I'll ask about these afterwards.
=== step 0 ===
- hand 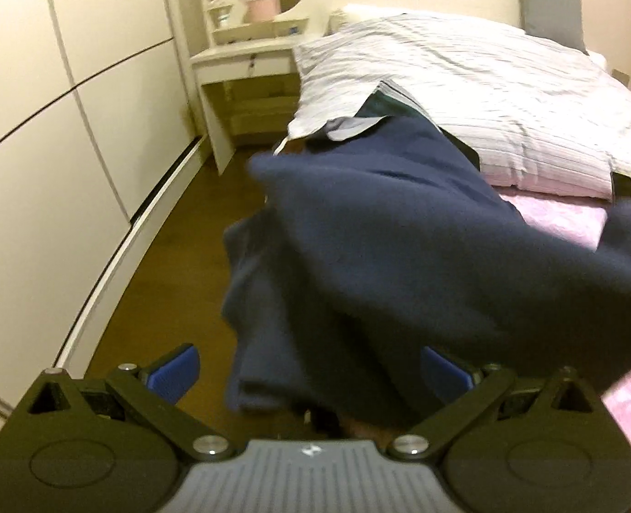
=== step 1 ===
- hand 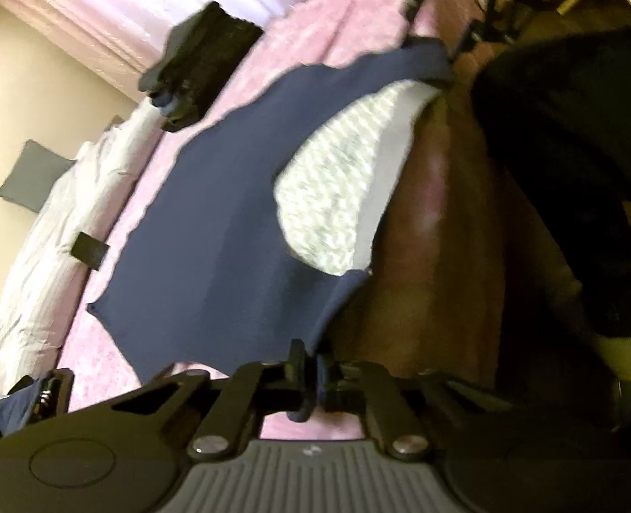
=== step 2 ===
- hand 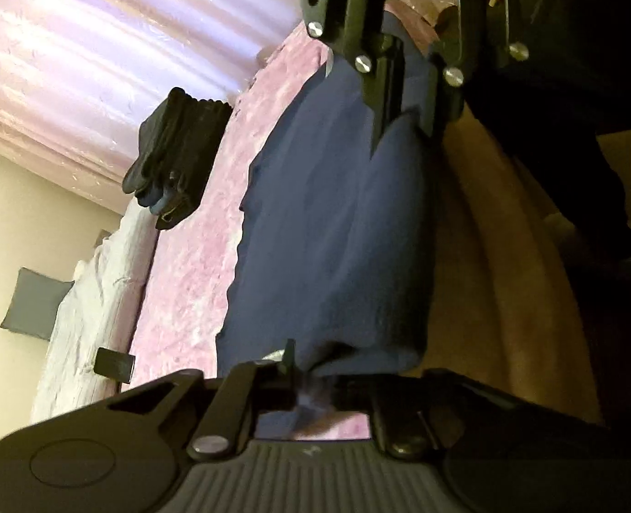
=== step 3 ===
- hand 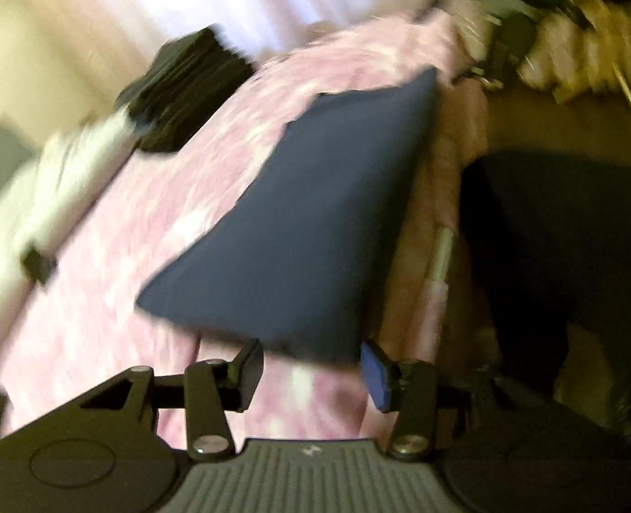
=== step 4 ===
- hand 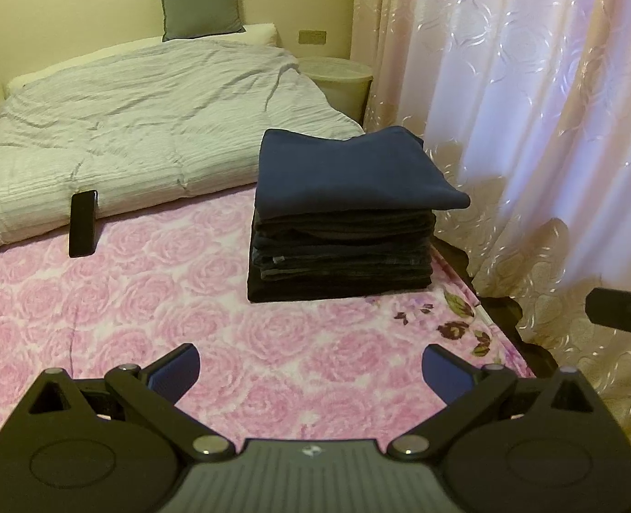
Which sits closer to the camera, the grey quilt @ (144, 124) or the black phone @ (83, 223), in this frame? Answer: the black phone
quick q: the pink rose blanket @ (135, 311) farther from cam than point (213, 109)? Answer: no
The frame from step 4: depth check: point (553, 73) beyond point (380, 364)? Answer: yes
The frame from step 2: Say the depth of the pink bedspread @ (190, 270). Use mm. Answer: approx. 619 mm
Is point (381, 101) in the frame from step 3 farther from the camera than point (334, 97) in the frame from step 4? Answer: no
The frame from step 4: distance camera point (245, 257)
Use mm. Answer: approx. 728 mm
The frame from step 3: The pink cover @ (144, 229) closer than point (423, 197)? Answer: no
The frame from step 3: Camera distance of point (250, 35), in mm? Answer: approx. 1328 mm
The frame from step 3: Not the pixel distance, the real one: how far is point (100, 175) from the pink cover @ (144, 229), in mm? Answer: approx. 507 mm
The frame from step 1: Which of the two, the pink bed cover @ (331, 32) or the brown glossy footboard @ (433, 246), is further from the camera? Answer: the pink bed cover
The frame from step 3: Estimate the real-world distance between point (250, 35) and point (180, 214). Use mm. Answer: approx. 1283 mm
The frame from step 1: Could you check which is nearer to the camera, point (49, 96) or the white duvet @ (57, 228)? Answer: the white duvet @ (57, 228)
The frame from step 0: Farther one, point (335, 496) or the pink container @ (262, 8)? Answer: the pink container @ (262, 8)
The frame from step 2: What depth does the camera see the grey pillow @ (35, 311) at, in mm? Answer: approx. 1460 mm
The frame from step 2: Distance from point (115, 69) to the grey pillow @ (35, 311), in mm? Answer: approx. 1409 mm
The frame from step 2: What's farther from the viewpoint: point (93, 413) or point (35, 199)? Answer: point (35, 199)
